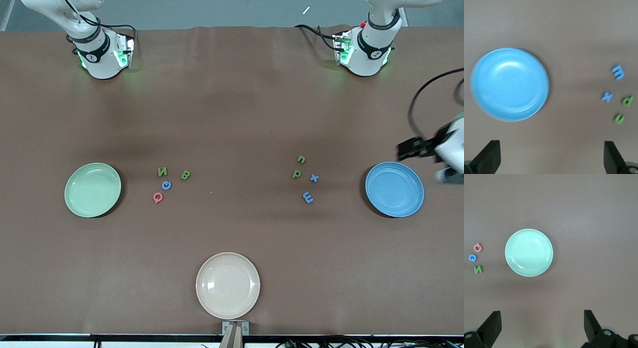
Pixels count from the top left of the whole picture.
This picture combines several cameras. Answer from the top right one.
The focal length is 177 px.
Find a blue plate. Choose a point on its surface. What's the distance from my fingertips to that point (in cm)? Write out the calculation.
Where the fingertips would meet: pixel (551, 150), depth ≈ 16.4 cm
Blue plate: pixel (510, 84), depth ≈ 48.3 cm
Ahead = object depth − fingertip depth = 48.3 − 16.4 = 31.9 cm
Right of the fingertips ≈ -13.5 cm
Down from the fingertips ≈ -6.1 cm
Total distance = √(ahead² + right² + down²) = √(31.9² + (-13.5)² + (-6.1)²) = 35.2 cm
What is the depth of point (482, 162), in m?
0.12
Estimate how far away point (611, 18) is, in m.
0.46
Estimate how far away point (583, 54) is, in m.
0.48
